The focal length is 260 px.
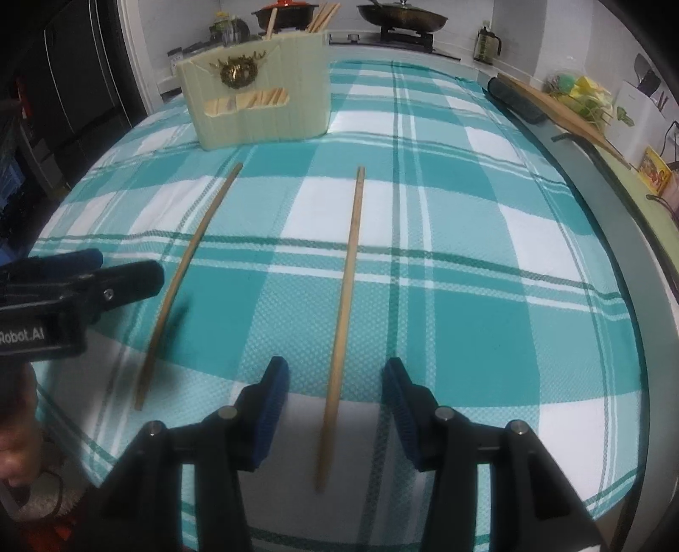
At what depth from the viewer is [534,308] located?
0.469 ft

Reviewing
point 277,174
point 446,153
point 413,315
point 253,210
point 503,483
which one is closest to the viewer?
point 503,483

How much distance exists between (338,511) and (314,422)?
0.049 meters

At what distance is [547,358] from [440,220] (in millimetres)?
128

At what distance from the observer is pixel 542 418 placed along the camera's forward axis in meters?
0.105

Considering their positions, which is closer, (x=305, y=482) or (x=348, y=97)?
(x=305, y=482)

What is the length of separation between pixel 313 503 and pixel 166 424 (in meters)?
0.091

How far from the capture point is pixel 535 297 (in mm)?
147

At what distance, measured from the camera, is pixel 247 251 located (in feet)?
0.564

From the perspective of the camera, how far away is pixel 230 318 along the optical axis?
0.147 meters

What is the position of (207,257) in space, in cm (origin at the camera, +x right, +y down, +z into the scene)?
(-9.2, -2.6, 17.1)

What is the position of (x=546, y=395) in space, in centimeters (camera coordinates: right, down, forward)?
(13.1, 6.3, 11.2)

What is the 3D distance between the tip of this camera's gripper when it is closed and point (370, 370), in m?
0.017

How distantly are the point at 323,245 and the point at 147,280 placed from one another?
0.368ft

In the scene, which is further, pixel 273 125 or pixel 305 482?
pixel 273 125

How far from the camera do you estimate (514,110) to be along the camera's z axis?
315 millimetres

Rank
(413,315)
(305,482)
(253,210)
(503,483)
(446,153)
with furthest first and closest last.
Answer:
(446,153) → (253,210) → (413,315) → (305,482) → (503,483)

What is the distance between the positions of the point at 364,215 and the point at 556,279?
0.547 ft

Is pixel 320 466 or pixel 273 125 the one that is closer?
pixel 320 466

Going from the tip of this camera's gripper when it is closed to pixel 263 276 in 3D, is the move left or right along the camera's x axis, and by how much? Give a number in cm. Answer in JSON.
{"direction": "left", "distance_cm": 4.6}

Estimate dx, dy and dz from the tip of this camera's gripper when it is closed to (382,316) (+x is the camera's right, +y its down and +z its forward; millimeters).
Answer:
(26, -24, 16)

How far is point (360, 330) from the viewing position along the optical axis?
142mm

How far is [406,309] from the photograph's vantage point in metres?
0.147

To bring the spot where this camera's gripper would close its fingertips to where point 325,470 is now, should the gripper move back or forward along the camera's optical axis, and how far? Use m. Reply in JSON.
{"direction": "back", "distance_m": 0.026}

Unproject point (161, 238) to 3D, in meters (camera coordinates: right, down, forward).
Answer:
(-0.147, -0.047, 0.183)

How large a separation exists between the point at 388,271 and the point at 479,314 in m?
0.064

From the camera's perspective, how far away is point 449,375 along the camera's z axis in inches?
4.95
